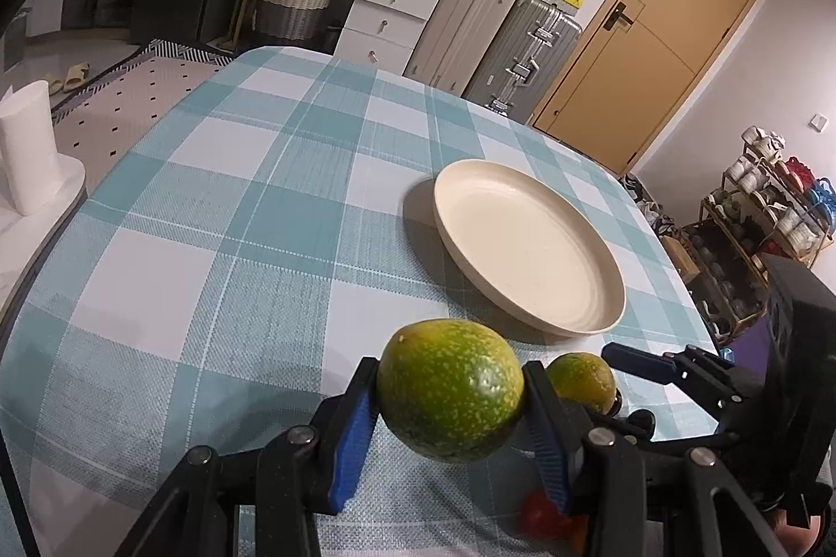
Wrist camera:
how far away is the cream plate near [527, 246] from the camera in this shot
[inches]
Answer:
13 in
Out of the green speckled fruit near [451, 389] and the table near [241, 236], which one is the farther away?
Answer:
The table
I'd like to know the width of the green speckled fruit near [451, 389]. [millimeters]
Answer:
46 mm
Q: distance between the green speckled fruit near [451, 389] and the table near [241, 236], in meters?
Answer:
0.17 m
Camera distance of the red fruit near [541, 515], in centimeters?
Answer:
14 cm
